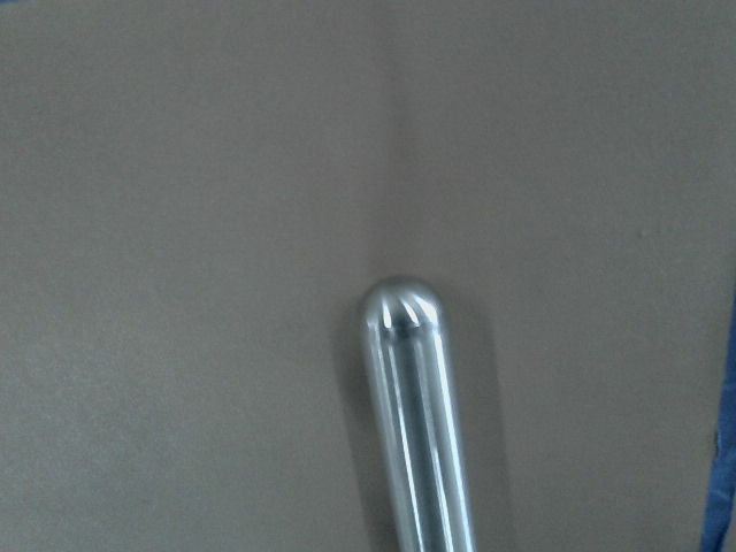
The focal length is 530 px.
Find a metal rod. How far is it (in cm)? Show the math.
Position in the image: (405, 334)
Edge pixels: (379, 422), (455, 411)
Span in pixels = √((455 − 379)² + (422 − 411)²) = 77 px
Physical span ≈ 2.4 cm
Depth = focal length × physical span ÷ span in pixels = 530 × 2.4 ÷ 77 = 16.5 cm
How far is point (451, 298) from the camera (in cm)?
15.6
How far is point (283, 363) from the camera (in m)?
0.16
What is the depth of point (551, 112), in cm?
13.8
